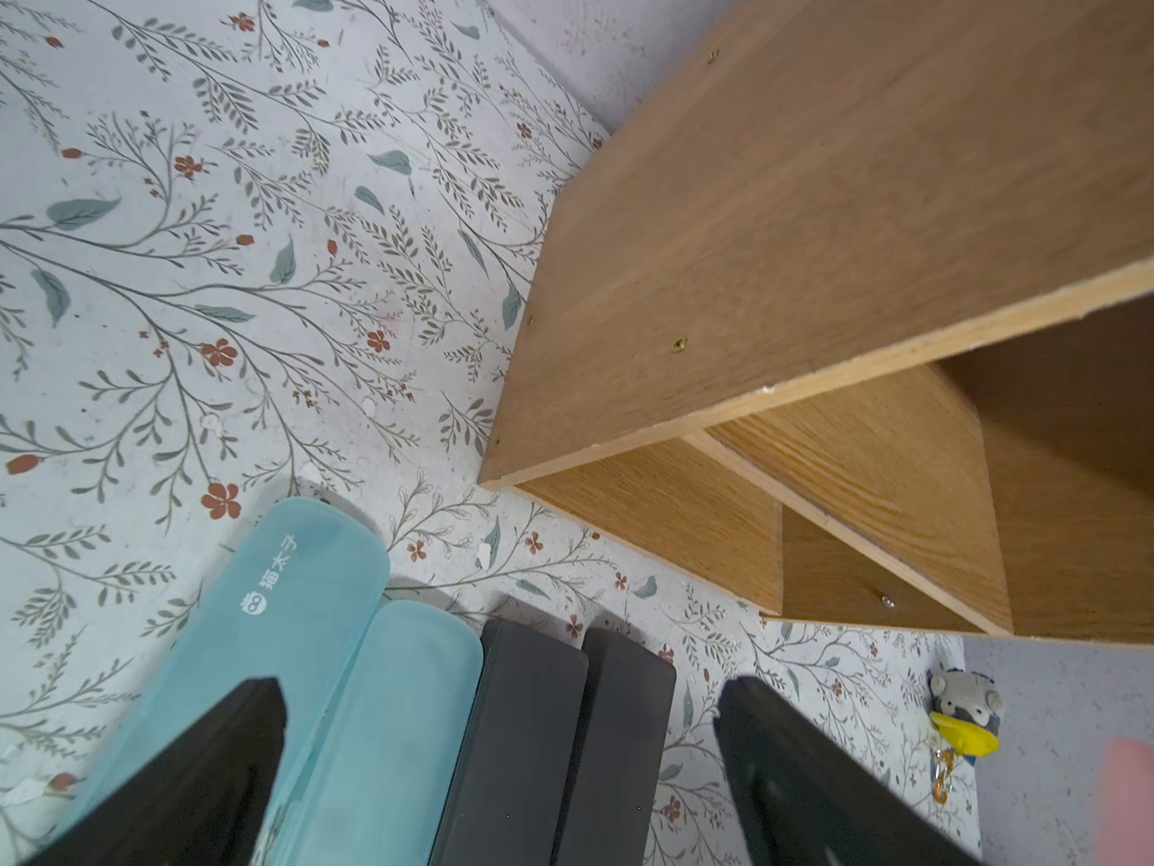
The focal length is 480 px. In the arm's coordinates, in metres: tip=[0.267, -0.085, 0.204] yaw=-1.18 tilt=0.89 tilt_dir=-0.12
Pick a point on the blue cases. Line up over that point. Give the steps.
Blue cases: at (335, 638)
Going straight down, the gripper lands at: (327, 627)
Offset right in the picture ≈ 0.004 m
Offset up in the picture ≈ -0.005 m
Picture right, in the arm's axes = (cos(yaw), sin(yaw)) = (cos(-1.18), sin(-1.18)) = (0.381, -0.925)
Picture up, in the arm's axes = (-sin(yaw), cos(yaw)) = (0.925, 0.381)
Move = offset right × picture right + offset up × picture up = 0.004 × (0.381, -0.925) + (-0.005) × (0.925, 0.381) = (-0.003, -0.006) m
New position = tip + move = (0.267, -0.085) + (-0.003, -0.006) = (0.264, -0.091) m
Length of the move = √((-0.003)² + (-0.006)²) = 0.007 m
Lined up before the move (within 0.02 m)? 0.007 < 0.02, so yes
